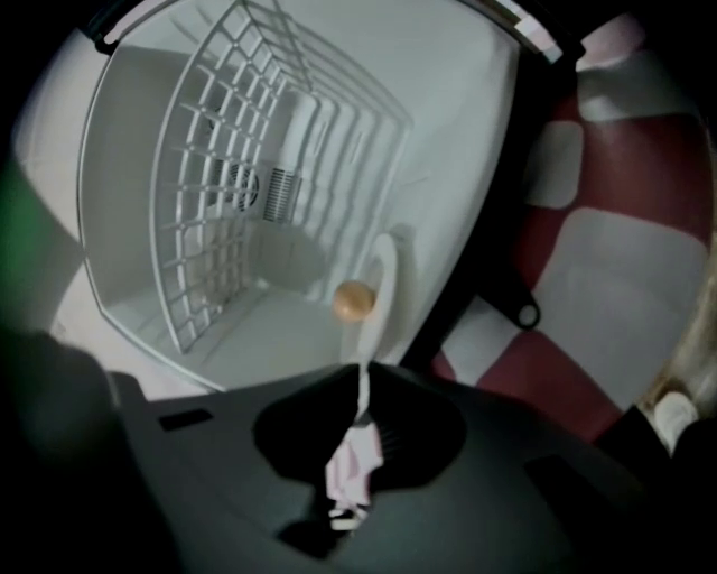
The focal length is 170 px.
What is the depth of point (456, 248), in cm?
8.5
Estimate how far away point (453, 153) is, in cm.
9.4
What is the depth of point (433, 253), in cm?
10.2
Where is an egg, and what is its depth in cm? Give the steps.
Location: (353, 299)
Edge pixels: (344, 319), (362, 282)
Size in the image = √((362 − 344)² + (319 − 282)²) = 41 px
Actual size ≈ 3.8 cm
Depth = focal length × actual size ÷ size in the image = 170 × 3.8 ÷ 41 = 15.8 cm
